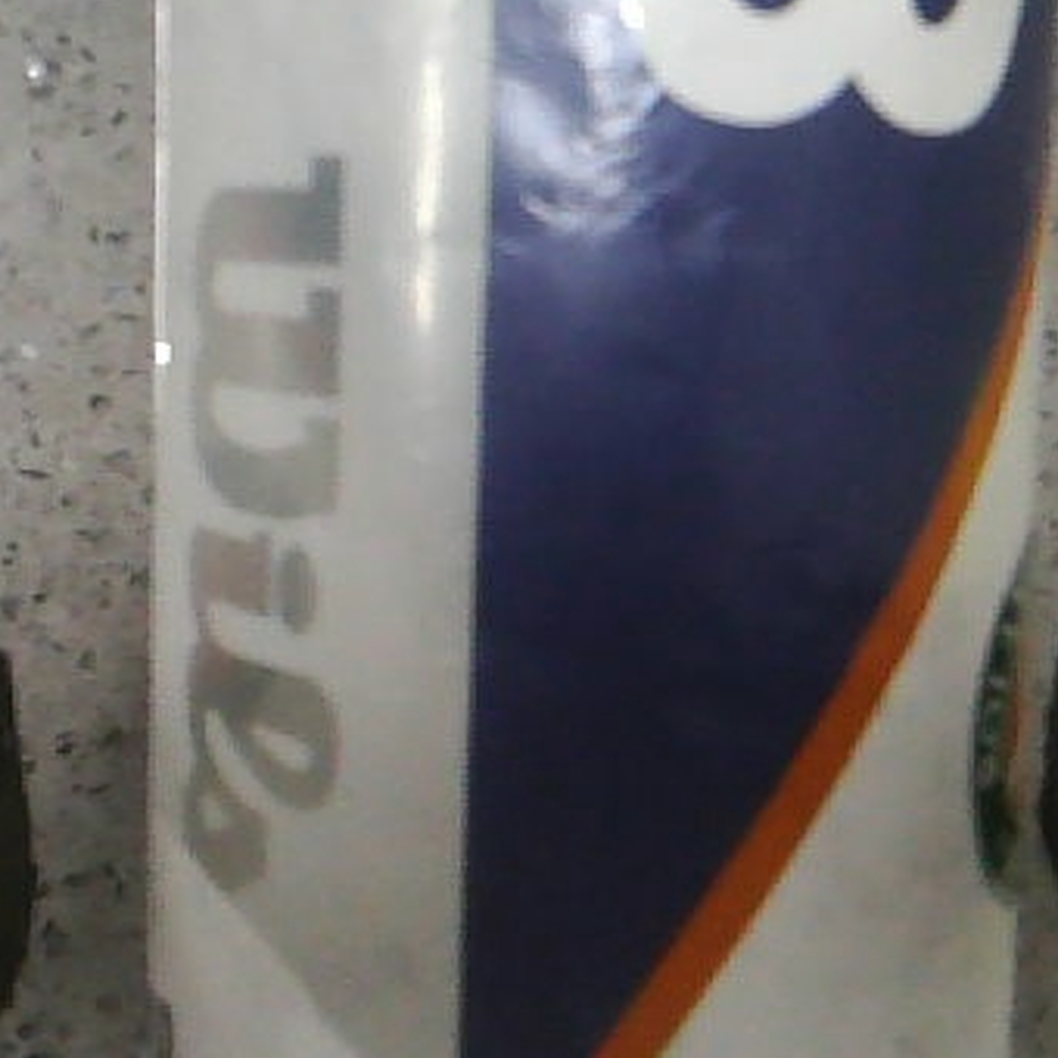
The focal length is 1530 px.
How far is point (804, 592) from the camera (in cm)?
9.5
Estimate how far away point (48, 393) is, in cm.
15.6
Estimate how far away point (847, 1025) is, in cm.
9.9
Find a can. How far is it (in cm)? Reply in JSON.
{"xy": [614, 331], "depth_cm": 9.2}
